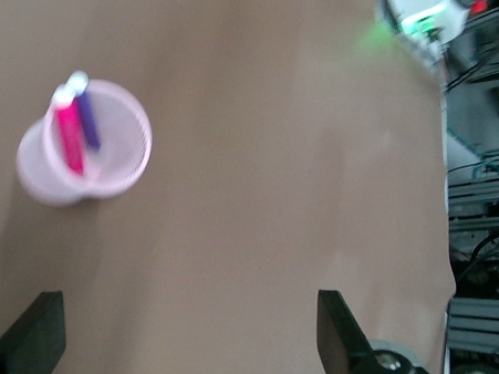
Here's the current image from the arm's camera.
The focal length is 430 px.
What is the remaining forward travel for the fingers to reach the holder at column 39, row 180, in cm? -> 21.8cm.
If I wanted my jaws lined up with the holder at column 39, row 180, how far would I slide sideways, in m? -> 0.150m to the left.
